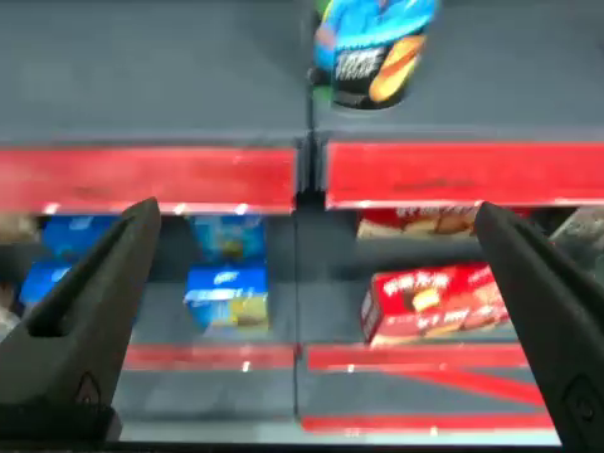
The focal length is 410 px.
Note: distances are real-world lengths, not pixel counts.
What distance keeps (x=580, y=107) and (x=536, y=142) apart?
4.5cm

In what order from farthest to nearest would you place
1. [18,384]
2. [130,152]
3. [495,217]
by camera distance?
[130,152]
[495,217]
[18,384]

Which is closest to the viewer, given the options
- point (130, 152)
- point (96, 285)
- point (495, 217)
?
point (96, 285)

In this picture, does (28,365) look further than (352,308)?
No

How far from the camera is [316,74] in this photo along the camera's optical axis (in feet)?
0.839

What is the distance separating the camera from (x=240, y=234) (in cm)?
55.9

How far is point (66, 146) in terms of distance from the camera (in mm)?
238

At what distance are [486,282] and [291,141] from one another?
0.392m

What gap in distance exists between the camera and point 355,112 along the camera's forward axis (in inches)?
10.53

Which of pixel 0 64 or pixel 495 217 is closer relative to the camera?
pixel 495 217

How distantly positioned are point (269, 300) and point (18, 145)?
1.402ft

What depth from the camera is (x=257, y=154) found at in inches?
10.03

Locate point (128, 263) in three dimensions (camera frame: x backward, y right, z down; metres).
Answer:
(-0.098, -0.042, 0.009)

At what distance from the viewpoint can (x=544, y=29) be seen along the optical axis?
313mm

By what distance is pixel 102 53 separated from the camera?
0.917 ft

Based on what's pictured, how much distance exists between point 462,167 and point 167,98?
0.636 ft

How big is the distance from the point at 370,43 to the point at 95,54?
188 mm

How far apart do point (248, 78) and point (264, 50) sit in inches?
1.25

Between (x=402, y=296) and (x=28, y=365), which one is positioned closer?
(x=28, y=365)

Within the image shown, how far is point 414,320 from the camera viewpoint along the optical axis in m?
0.522

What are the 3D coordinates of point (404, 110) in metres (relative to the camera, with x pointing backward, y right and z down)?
(-0.270, 0.067, -0.076)

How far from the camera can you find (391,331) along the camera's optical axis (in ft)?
1.786

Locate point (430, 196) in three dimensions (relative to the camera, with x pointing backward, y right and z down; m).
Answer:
(-0.276, 0.086, -0.020)
